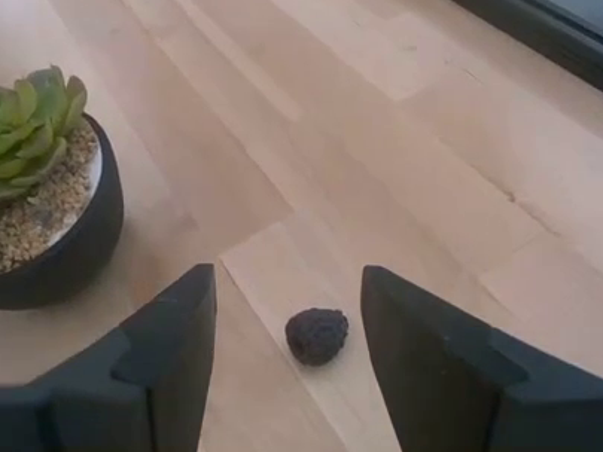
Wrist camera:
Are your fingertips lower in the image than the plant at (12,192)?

Yes.

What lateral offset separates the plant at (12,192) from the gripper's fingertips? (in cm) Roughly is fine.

Just about 10 centimetres to the left.

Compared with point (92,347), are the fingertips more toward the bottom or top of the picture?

The fingertips are closer to the top edge than point (92,347).

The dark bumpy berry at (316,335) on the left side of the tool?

No

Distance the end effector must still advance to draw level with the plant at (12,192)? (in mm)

Roughly 84 millimetres ahead of the tips.

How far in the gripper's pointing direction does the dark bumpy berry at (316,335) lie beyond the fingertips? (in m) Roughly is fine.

0.07 metres ahead.

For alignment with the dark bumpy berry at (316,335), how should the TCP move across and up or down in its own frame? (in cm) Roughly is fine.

Go 2 centimetres to the right and 6 centimetres down.

